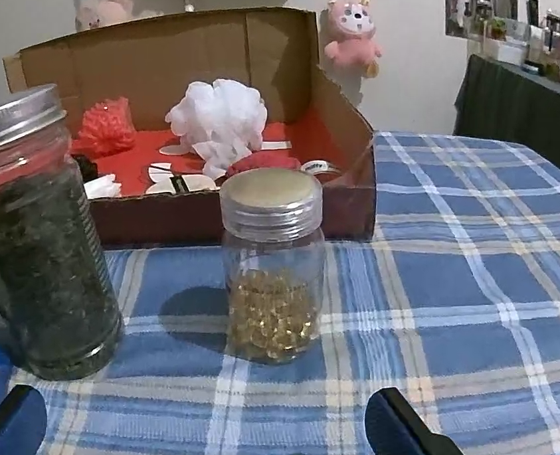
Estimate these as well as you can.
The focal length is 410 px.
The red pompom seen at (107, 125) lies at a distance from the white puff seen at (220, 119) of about 4.8 inches.
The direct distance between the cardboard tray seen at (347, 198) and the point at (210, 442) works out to 6.2 inches.
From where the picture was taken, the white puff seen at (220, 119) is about 14.5 inches away.
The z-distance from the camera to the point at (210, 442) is 5.6 inches.
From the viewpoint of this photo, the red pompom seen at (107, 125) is 15.2 inches away.
